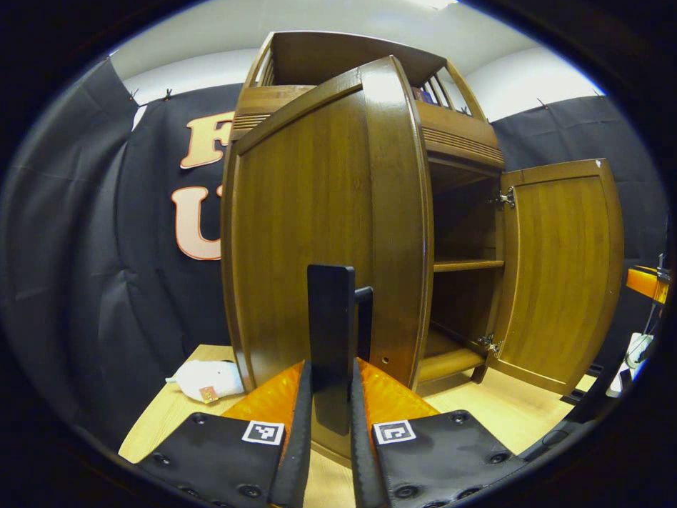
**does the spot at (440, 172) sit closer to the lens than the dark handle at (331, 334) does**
No

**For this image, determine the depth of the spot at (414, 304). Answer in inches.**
I'd say 4.9 inches.

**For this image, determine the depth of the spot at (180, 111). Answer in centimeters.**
About 69.4 centimeters from the camera.

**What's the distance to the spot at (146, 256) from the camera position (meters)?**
Around 0.690 meters.

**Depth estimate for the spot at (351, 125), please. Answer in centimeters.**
Depth: 15.7 centimeters.

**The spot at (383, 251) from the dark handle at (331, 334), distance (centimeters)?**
Close to 6.4 centimeters.

